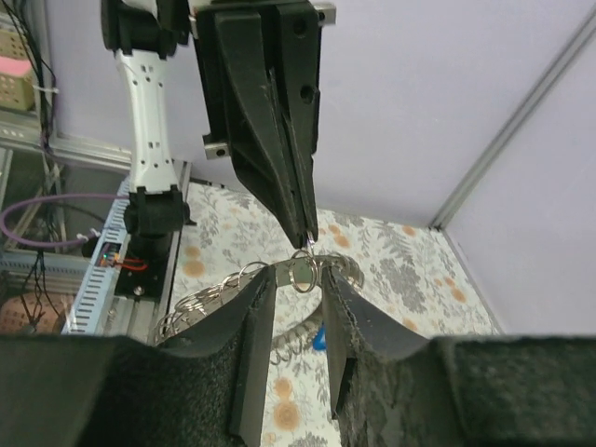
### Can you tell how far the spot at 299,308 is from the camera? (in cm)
approx. 66.7 cm

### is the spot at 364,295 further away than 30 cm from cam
yes

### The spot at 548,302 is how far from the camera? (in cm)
approx. 75.1 cm

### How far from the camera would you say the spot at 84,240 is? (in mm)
approx. 611 mm

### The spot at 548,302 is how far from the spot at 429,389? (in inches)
approx. 34.9 in

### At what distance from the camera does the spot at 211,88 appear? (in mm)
approx. 205 mm

